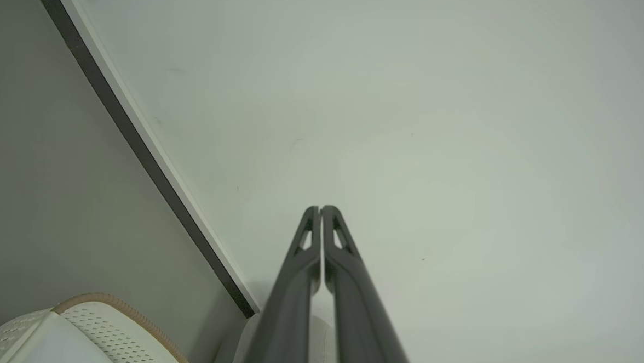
Please identify which of the spot at (39, 250) and the spot at (516, 6) is nearest the camera.
the spot at (39, 250)
Of the two, the spot at (68, 84) and the spot at (509, 346), which is closest to the camera?
the spot at (68, 84)
Tell me how far into the scene the spot at (430, 12) sits, measured from the camera.
46.4 cm
